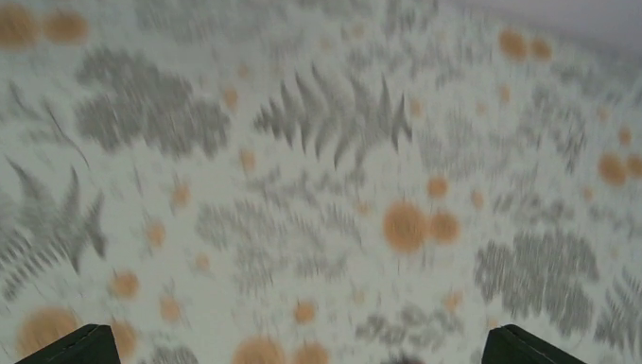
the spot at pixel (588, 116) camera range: 19.4 inches
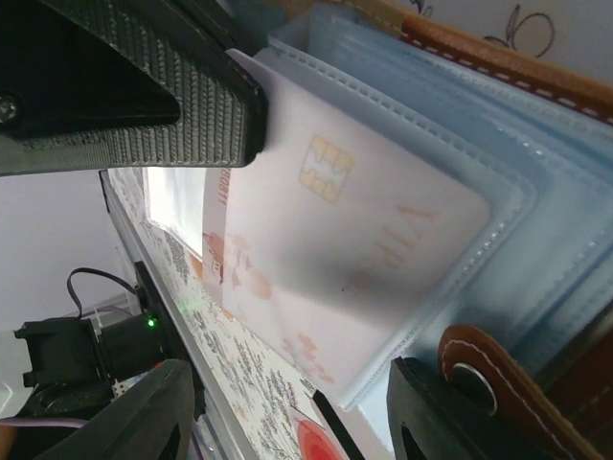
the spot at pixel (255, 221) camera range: 3.6 inches
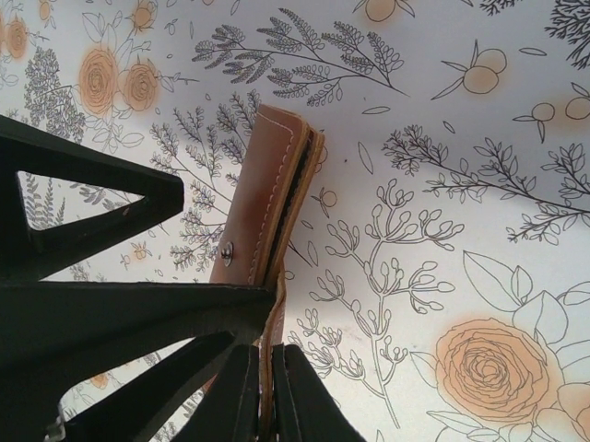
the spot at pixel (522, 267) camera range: 5.6 inches
